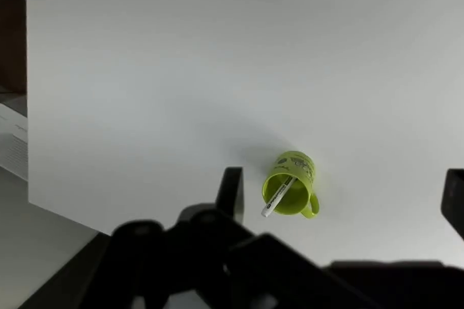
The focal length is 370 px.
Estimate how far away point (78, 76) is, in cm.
76.3
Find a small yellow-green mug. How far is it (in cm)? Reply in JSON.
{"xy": [295, 164], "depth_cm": 66.9}
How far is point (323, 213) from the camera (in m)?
0.760
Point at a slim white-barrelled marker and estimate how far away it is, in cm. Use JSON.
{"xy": [270, 207], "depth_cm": 65.3}
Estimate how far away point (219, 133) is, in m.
0.743
